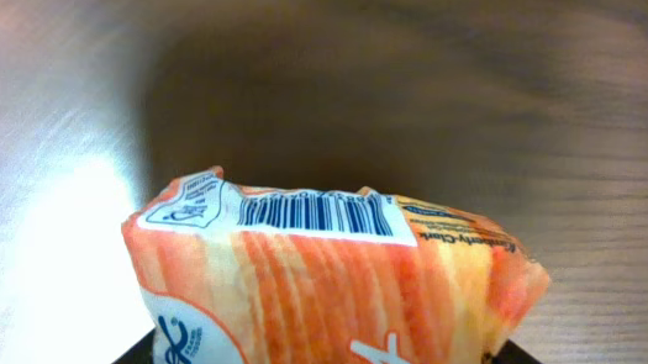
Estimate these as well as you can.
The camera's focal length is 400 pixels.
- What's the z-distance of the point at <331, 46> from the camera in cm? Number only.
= 8.3
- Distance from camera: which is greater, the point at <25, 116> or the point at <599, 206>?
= point at <599, 206>
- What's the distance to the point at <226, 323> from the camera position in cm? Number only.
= 5.8
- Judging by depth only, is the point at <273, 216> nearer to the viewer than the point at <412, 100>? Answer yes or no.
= yes
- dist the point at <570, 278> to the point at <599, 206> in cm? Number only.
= 2.3
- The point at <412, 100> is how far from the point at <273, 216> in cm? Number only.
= 4.6
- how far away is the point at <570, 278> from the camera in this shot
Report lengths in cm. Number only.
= 12.0
